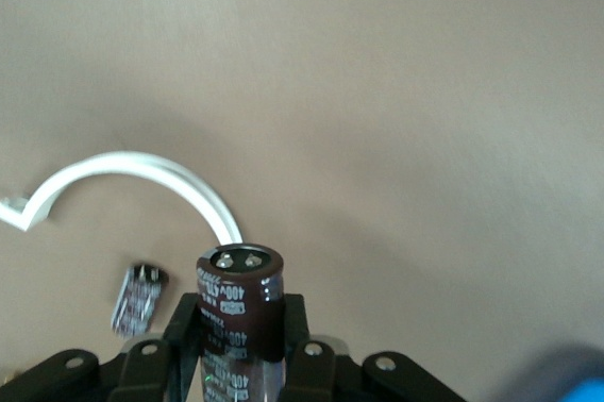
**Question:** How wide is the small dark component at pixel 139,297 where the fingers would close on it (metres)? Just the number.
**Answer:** 0.027

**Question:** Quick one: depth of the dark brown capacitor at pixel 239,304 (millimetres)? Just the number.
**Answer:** 135

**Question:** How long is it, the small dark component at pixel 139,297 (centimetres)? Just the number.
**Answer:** 5.3

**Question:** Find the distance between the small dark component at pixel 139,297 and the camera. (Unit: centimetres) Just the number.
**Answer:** 28.5

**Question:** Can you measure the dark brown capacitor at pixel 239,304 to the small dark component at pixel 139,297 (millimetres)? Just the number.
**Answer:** 174

